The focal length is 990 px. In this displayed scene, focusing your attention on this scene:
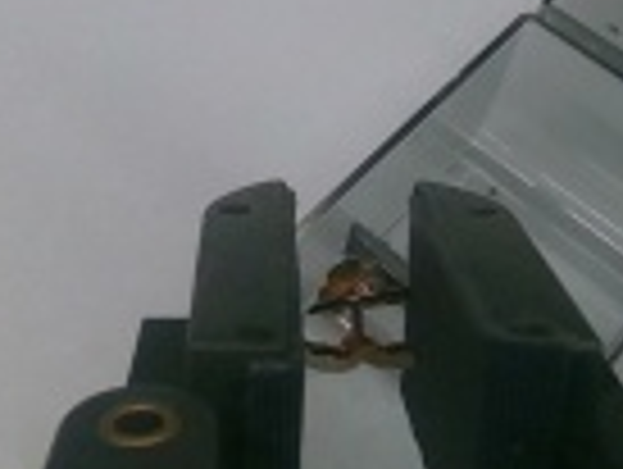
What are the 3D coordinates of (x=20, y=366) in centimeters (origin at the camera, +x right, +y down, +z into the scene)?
(-6.6, 2.9, 21.9)

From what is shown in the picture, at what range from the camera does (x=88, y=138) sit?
0.821 ft

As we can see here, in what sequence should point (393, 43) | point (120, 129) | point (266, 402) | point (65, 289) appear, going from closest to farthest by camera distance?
1. point (266, 402)
2. point (65, 289)
3. point (120, 129)
4. point (393, 43)

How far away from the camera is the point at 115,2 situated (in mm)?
273

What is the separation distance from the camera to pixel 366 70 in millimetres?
270

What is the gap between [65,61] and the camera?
261 millimetres

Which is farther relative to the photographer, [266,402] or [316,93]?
[316,93]

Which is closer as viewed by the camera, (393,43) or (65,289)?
(65,289)

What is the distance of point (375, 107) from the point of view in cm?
26.3

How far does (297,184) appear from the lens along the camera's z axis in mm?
249

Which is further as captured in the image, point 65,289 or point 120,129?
point 120,129

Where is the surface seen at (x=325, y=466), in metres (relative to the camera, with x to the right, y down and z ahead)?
(0.002, 0.049, 0.213)

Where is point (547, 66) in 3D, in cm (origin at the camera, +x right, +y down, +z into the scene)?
(5.4, -3.9, 23.3)

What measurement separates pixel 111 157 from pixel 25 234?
0.030m

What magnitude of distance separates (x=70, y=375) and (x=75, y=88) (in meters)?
0.080

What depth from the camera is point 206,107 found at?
0.258 m

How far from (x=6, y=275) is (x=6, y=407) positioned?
0.033 metres

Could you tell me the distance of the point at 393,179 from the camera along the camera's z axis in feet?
0.719

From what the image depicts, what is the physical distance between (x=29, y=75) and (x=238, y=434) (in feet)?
0.682

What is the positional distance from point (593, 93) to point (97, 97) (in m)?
0.124

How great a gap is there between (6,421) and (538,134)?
0.474 ft

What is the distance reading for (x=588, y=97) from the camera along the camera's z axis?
0.232m

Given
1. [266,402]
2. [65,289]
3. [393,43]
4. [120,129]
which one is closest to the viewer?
[266,402]
